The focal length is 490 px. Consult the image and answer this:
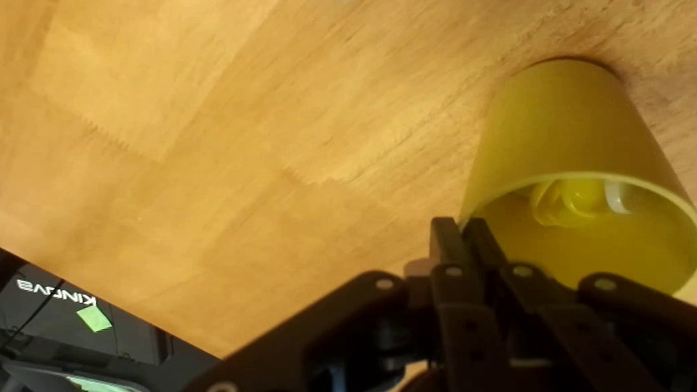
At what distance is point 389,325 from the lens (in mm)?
119

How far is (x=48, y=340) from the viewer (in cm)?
158.4

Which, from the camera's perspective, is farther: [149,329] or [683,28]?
[149,329]

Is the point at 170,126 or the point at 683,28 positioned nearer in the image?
the point at 683,28

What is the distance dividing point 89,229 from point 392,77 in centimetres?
27.3

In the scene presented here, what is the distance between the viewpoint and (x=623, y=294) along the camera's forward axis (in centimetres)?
11.4

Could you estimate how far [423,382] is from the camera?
0.092 metres

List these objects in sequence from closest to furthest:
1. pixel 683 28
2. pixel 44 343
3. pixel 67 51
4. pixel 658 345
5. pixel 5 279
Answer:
pixel 658 345 < pixel 683 28 < pixel 67 51 < pixel 5 279 < pixel 44 343

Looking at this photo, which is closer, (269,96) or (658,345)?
(658,345)

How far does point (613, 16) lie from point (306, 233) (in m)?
0.209

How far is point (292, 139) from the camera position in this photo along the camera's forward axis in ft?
0.866

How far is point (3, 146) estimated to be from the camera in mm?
327

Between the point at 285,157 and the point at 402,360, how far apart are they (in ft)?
0.558

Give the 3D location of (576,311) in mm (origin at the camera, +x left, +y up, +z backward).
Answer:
(-48, -24, -102)

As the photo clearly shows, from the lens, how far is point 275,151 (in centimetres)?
27.4

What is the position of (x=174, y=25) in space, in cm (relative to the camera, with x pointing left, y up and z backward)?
(8.0, 7.8, -23.0)

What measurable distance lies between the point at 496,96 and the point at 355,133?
72 mm

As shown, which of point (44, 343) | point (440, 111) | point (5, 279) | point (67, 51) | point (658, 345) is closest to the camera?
point (658, 345)

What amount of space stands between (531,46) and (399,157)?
8.6 cm

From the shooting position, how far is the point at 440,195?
268 mm

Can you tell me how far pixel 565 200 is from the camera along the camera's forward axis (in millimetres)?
200

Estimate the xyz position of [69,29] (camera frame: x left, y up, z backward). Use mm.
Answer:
(136, 81, -246)

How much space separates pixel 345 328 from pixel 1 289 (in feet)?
2.451
